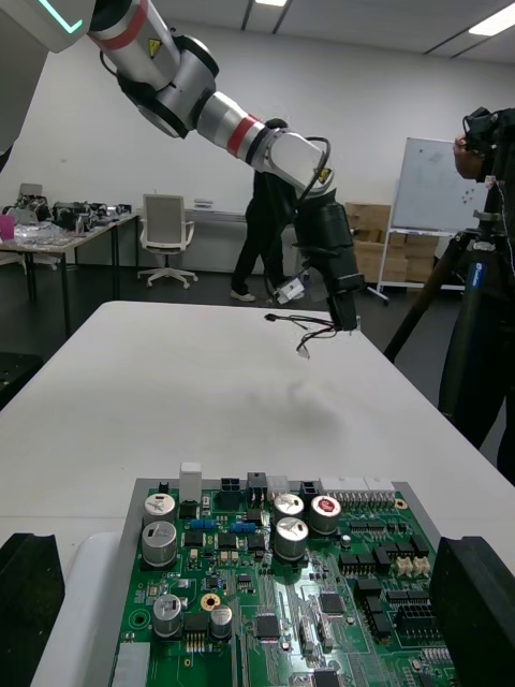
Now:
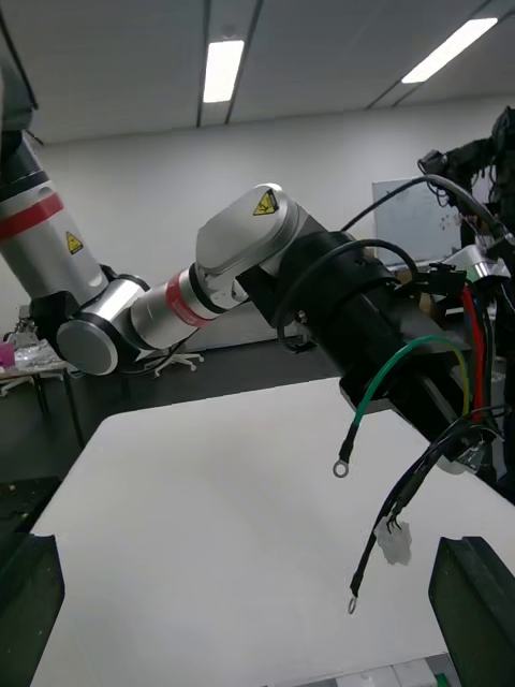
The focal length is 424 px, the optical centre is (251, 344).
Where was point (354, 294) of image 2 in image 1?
moved
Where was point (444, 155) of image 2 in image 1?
[495, 113]
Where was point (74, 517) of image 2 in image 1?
[74, 374]
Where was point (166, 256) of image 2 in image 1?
[182, 165]
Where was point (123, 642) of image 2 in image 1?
[118, 468]
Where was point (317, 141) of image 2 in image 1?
[363, 77]
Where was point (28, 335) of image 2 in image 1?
[28, 214]
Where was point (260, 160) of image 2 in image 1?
[299, 84]
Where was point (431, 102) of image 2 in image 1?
[492, 63]
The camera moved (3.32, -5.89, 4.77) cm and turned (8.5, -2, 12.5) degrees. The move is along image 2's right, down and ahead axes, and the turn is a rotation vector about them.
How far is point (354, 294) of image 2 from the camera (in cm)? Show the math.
Same point in image 1: it moved, so can't triangulate
Depth ≈ 31.5 cm
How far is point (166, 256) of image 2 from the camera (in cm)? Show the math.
Same point in image 1: (182, 165)
Lens distortion: small
Without the rotation = (182, 165) rotated by (-8.5, 2, -12.5) degrees = (171, 252)
Disparity in x = 171 - 166 = 5 px, too small to triangulate
Depth ≈ 494.9 cm
